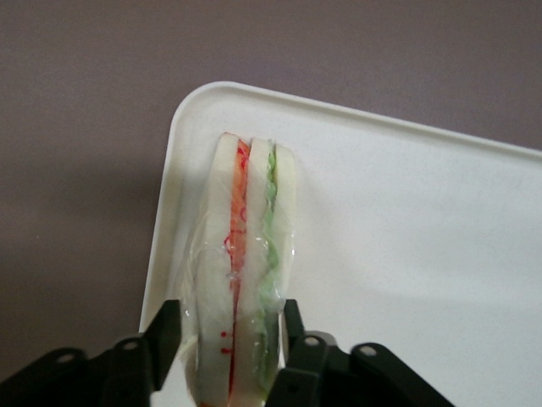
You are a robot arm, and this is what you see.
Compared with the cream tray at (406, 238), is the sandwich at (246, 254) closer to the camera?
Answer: yes
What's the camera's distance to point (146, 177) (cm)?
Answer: 22.0 centimetres
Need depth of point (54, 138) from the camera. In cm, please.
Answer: 21.6 centimetres
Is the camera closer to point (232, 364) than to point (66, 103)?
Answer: yes
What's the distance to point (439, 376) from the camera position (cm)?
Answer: 23.9 centimetres
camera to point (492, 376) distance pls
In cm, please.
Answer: 24.0 centimetres
